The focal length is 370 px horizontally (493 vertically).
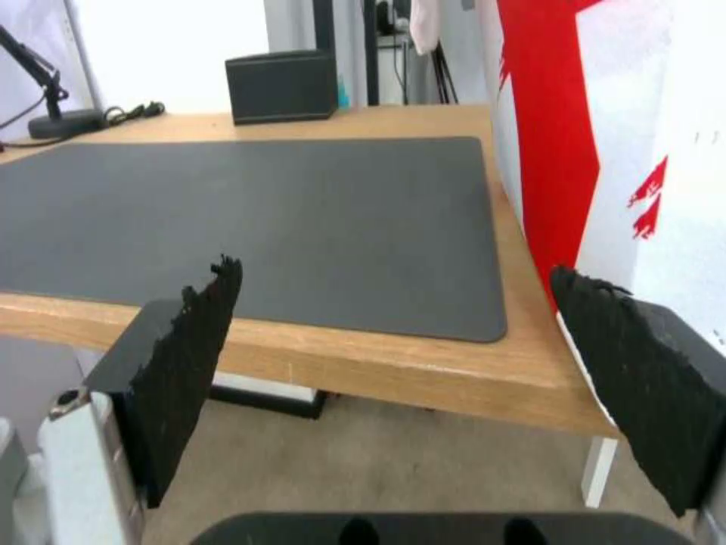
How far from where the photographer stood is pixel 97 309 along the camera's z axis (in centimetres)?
28.9

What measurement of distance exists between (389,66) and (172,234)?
1.703 meters

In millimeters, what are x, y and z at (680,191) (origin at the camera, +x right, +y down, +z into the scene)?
(121, -24, 141)

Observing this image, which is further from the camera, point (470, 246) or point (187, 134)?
point (187, 134)

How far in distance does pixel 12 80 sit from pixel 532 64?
1398 millimetres

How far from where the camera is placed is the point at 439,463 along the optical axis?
108.3 centimetres

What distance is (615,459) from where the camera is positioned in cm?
105.7

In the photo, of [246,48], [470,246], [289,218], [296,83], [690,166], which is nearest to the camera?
[690,166]

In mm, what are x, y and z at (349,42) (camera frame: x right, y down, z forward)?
(-61, -604, 1280)

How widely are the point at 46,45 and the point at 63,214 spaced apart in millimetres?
779

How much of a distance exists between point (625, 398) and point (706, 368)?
2.1 cm

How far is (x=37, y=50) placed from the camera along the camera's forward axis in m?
0.928

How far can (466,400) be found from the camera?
220 millimetres

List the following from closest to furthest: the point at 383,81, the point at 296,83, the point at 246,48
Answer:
1. the point at 296,83
2. the point at 246,48
3. the point at 383,81

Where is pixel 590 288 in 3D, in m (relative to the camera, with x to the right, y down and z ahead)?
(0.066, 0.003, 0.109)

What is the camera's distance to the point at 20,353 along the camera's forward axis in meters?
1.023

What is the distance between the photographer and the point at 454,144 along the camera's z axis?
54.2cm

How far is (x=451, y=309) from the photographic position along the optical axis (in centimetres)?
25.2

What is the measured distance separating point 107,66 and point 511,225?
1108 millimetres

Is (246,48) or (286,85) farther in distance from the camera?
(246,48)

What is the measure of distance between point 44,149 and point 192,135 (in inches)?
11.36

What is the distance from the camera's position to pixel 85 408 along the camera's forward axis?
0.065m

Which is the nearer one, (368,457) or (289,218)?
(289,218)
